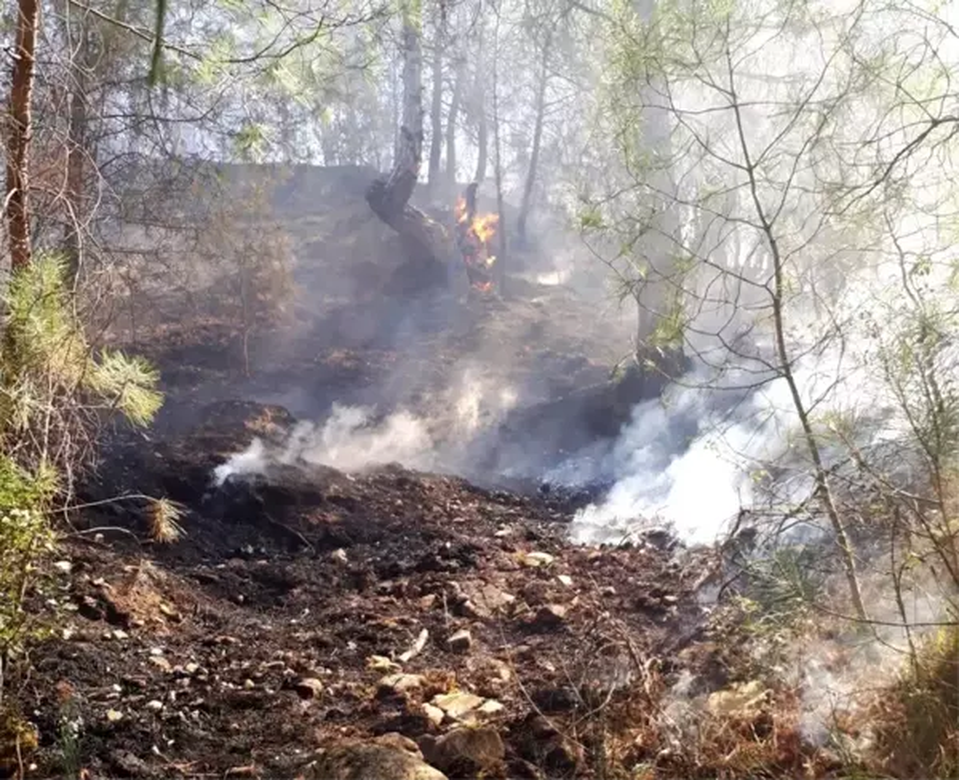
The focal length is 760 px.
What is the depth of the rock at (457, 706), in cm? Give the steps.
Opposite edges: (439, 709), (483, 698)
Physical size ≈ 20.0 cm
Size in pixels = sqrt((483 - 439)^2 + (709 - 698)^2) = 45 px
Depth = focal length * physical size / size in pixels = 760 * 20.0 / 45 = 337.8 cm
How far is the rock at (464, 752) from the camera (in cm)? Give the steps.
Opposite edges: (422, 751), (505, 751)
Physical size ≈ 31.3 cm
Size in pixels = 505 - 422 = 83 px
Depth = focal length * physical size / size in pixels = 760 * 31.3 / 83 = 286.6 cm
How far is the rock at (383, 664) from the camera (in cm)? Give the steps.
Opposite edges: (366, 660), (400, 666)
Physical size ≈ 17.3 cm
Size in pixels = sqrt((400 - 366)^2 + (666 - 660)^2) = 35 px
Depth = focal length * physical size / size in pixels = 760 * 17.3 / 35 = 375.7 cm
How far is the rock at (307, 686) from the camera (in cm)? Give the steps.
Opposite edges: (295, 687), (323, 687)
Physical size ≈ 13.3 cm
Size in pixels = 323 - 295 = 28 px
Depth = focal length * physical size / size in pixels = 760 * 13.3 / 28 = 361.0 cm
